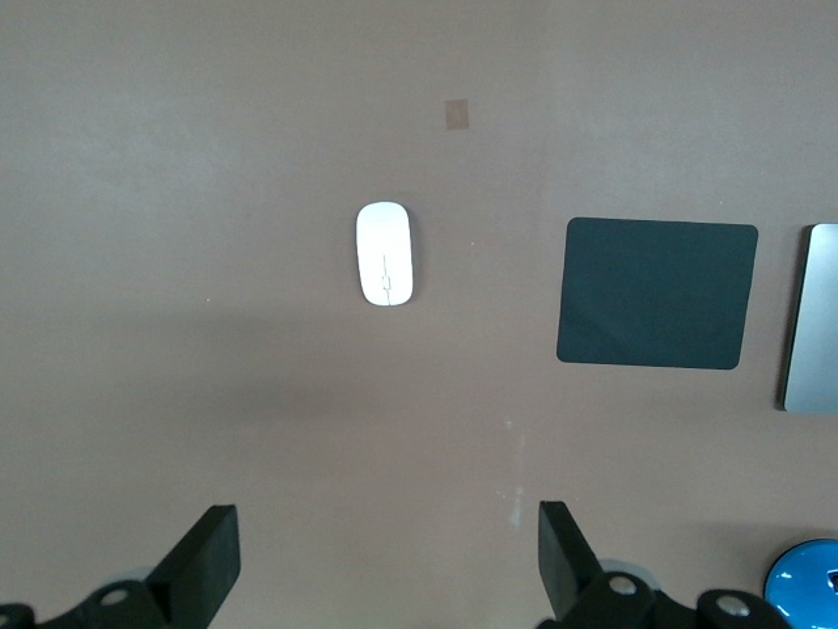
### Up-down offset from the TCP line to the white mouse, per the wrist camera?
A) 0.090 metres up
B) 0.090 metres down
A

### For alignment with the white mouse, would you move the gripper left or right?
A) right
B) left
B

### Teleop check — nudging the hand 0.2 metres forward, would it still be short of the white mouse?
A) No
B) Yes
B

